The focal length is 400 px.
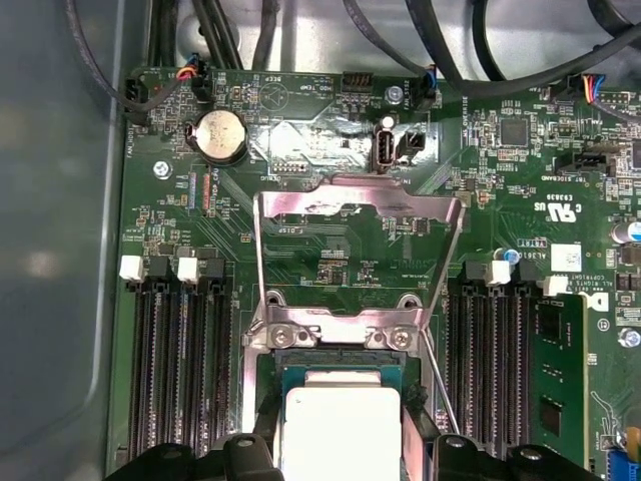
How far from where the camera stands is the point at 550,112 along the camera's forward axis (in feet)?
0.559

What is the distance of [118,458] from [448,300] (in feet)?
0.478

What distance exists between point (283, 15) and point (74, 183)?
0.395 ft

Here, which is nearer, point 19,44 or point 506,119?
point 19,44

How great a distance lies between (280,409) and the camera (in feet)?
0.463

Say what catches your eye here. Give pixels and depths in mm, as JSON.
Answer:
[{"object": "green motherboard", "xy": [300, 110], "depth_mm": 167}, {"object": "coin battery", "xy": [220, 135], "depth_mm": 159}, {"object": "screwed bracket", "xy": [336, 336], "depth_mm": 153}]

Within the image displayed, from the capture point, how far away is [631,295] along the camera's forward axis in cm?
16.7

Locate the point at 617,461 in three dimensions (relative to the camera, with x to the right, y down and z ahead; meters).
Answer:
(0.120, 0.087, 0.158)

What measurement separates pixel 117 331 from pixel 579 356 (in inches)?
6.64

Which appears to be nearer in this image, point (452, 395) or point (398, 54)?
point (398, 54)

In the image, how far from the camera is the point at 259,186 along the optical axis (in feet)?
0.538

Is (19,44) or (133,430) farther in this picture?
(133,430)

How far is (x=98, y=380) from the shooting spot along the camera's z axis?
0.151m

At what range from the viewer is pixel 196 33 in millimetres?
183

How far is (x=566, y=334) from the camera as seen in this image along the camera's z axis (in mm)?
139

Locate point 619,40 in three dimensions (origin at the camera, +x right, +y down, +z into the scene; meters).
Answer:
(0.119, -0.082, 0.156)

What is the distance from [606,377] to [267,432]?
0.469ft

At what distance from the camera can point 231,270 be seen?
16.1 centimetres
